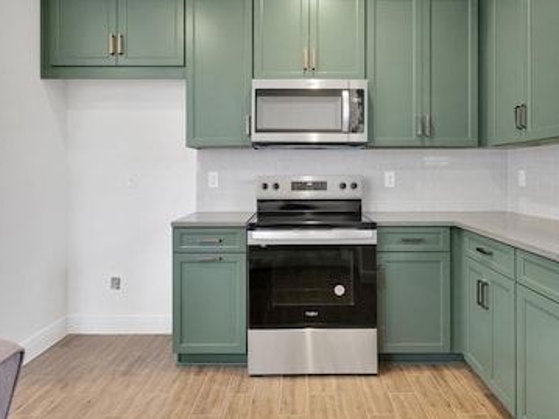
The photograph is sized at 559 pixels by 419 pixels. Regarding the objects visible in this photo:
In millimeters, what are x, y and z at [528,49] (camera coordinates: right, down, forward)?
(1296, -836, 2250)

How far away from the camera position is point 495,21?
2677mm

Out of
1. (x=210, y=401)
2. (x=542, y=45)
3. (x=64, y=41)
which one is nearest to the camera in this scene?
(x=542, y=45)

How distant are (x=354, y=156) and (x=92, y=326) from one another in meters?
2.33

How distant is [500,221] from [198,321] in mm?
1926

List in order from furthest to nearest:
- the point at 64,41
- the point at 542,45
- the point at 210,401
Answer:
the point at 64,41
the point at 210,401
the point at 542,45

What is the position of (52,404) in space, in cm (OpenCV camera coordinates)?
(-119, 101, 256)

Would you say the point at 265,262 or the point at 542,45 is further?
the point at 265,262

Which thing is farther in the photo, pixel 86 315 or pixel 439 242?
pixel 86 315

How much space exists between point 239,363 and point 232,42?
6.87 ft

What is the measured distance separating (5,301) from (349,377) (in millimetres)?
2057

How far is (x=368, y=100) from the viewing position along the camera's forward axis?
119 inches

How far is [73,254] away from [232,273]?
4.71 ft

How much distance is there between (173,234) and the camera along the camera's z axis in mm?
2881

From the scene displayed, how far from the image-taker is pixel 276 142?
2.99 metres

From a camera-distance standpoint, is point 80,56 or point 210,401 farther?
point 80,56

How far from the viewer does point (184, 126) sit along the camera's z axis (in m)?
3.45

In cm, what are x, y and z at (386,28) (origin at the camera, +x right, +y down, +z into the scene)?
(73, -123, 297)

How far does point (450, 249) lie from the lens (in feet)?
9.27

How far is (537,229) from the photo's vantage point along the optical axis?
7.59 ft

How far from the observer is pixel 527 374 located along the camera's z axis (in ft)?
6.61

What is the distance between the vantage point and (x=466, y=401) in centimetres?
247

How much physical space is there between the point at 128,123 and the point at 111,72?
437 millimetres
